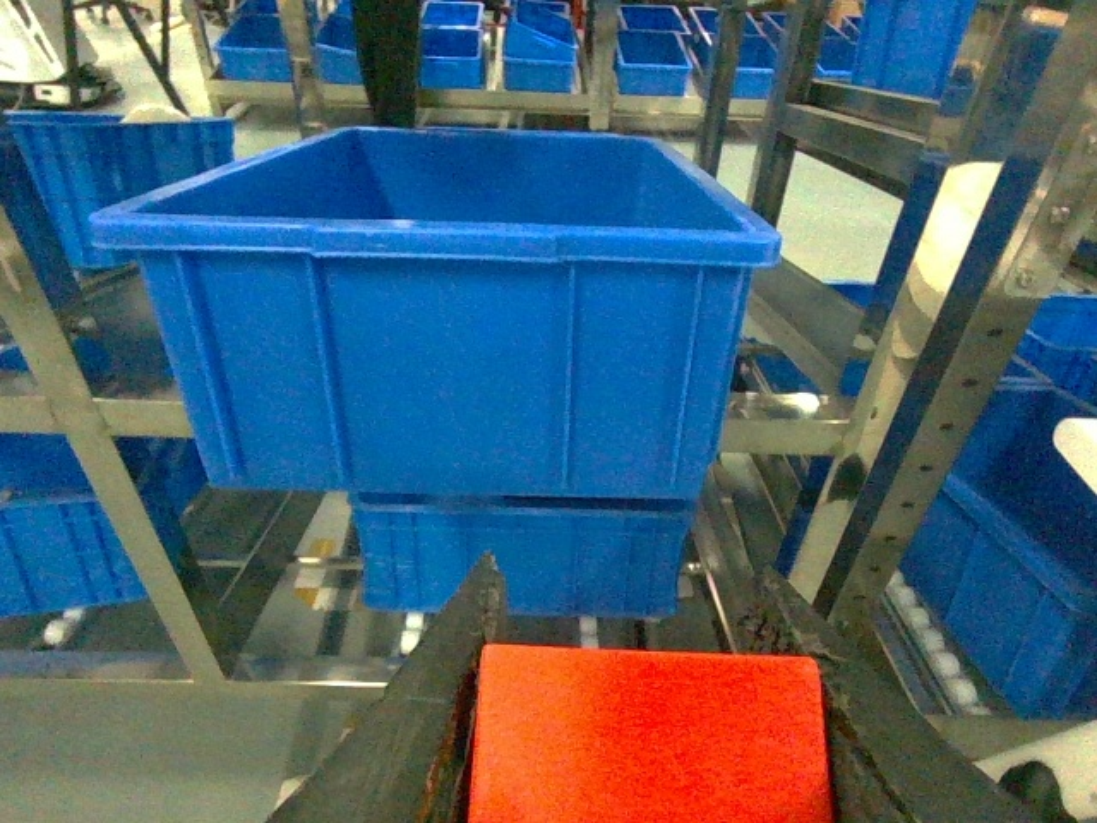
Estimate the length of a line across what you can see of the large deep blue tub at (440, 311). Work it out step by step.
True span ~ 31.1 cm
Opposite edges: (155, 307), (741, 317)
Span in the image = sqrt((741 - 155)**2 + (317 - 307)**2) = 586 px
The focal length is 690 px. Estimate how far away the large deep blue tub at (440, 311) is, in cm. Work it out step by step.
Distance from the camera = focal length * true span / span in the image = 690 * 31.1 / 586 = 36.6 cm
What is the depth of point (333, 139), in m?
0.69
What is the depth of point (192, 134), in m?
1.02
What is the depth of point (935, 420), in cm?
59.6
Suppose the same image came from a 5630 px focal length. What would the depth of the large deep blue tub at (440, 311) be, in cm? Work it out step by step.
Distance from the camera = focal length * true span / span in the image = 5630 * 31.1 / 586 = 298.8 cm
